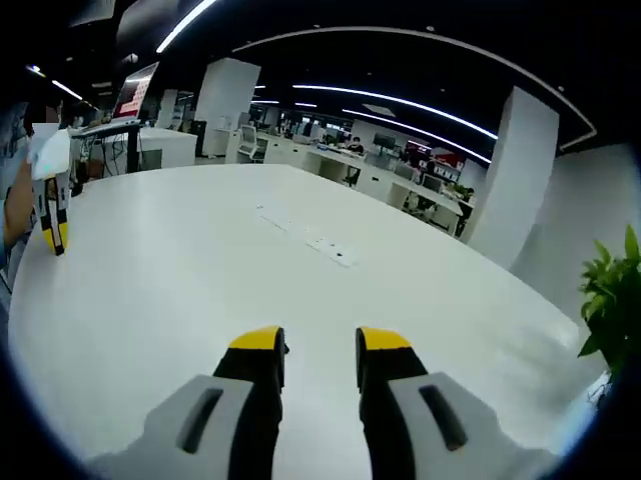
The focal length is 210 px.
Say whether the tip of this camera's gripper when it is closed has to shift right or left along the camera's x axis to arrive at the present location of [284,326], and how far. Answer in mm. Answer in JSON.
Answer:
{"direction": "left", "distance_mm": 49}

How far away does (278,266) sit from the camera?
305mm

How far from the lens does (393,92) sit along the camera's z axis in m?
3.168

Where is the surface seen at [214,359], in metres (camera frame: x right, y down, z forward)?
(-0.095, 0.111, 0.151)

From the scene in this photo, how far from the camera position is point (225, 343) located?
0.560 feet

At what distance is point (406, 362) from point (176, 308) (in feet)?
0.729

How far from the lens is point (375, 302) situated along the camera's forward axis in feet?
0.947

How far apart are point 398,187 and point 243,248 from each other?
2115mm

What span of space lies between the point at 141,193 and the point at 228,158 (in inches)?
137.96

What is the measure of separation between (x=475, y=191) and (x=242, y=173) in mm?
4371

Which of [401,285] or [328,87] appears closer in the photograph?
[401,285]

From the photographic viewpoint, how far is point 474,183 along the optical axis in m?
3.340

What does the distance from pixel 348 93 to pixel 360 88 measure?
316 mm

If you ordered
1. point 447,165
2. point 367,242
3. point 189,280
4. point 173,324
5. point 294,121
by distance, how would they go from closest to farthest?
point 173,324 → point 189,280 → point 367,242 → point 447,165 → point 294,121

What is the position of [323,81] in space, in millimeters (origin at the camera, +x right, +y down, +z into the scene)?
(69, -3392, 3665)

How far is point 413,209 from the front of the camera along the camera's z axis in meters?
2.907

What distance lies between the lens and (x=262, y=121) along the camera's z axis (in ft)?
14.085

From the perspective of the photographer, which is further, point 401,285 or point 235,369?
point 401,285

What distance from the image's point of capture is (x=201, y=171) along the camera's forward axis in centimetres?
63.8

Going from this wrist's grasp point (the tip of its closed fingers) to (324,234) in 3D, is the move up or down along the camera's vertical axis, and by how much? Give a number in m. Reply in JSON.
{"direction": "up", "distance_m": 0.062}

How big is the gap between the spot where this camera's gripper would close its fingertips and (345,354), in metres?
0.099

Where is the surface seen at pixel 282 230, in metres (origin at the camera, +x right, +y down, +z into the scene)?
(-0.072, -0.014, 0.408)

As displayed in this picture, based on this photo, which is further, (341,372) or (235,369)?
(341,372)

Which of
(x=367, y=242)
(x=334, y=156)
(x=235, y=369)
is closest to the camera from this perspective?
(x=235, y=369)

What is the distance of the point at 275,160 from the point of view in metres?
2.716

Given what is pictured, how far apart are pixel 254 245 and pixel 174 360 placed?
0.747ft

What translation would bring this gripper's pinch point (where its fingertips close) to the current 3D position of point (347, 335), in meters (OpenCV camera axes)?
(0.020, 0.057, 0.095)
